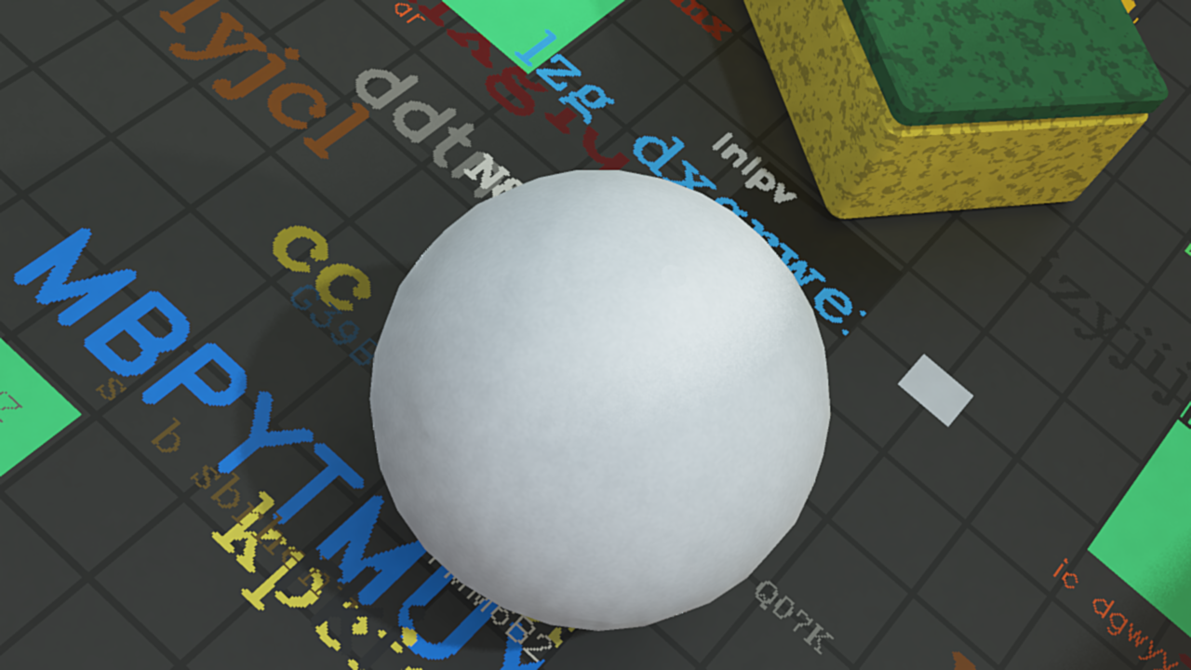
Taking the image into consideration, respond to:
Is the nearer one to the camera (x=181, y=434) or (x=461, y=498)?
(x=461, y=498)

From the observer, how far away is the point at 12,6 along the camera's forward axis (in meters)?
0.30

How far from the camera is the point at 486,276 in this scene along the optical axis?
0.745 ft

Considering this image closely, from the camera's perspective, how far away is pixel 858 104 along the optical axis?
1.026 feet

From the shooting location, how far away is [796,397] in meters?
0.23

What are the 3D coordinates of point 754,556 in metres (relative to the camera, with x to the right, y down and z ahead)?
(0.022, 0.031, 0.238)

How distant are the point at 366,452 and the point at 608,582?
0.06 metres

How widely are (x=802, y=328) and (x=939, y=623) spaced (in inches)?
3.04

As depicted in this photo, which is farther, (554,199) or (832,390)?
(832,390)

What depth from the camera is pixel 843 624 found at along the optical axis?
0.927ft

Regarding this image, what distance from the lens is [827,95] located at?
1.057ft

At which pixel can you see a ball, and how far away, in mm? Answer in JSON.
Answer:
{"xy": [600, 399], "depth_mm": 218}

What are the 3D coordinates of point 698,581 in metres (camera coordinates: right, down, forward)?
(0.014, 0.033, 0.233)

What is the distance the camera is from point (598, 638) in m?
0.27

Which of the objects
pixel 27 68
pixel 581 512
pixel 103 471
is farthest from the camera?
pixel 27 68

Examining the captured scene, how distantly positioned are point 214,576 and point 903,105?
14.1 cm

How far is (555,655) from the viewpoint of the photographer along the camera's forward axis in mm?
265
